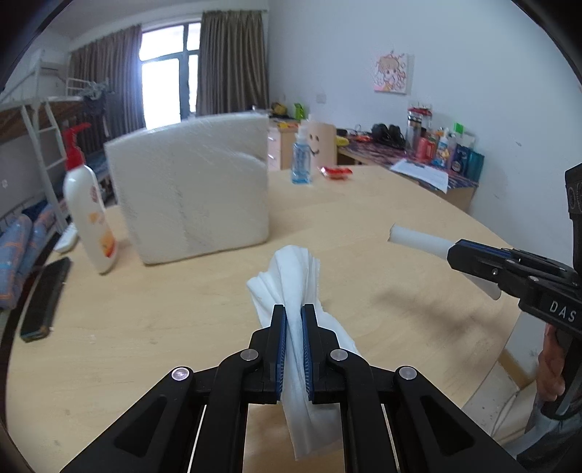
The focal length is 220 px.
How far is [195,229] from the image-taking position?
24.3 cm

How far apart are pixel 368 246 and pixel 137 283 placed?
306 mm

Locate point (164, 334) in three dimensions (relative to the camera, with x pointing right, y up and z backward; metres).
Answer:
(-0.121, -0.076, -0.176)

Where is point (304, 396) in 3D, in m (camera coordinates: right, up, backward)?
(0.006, -0.067, -0.090)

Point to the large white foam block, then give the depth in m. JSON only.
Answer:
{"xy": [189, 189], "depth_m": 0.213}

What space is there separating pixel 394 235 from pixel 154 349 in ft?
0.745

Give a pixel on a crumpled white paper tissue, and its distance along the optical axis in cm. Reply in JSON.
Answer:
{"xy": [294, 276], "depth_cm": 13.1}

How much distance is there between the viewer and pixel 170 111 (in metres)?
2.619

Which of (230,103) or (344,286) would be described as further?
(230,103)

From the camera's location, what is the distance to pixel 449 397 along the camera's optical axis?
12.6cm

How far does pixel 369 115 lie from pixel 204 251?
162.4 cm

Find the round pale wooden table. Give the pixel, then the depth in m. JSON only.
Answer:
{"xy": [145, 327], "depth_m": 0.178}

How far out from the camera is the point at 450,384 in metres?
0.136

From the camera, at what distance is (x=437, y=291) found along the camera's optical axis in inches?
9.00

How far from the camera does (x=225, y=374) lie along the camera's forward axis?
0.223ft

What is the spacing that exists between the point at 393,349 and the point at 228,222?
22.0 cm

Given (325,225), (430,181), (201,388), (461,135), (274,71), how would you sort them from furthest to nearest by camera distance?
1. (274,71)
2. (461,135)
3. (430,181)
4. (325,225)
5. (201,388)

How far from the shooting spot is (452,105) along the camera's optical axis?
29.81 inches

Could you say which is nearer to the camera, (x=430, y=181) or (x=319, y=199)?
(x=319, y=199)

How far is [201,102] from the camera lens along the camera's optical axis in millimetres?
2618
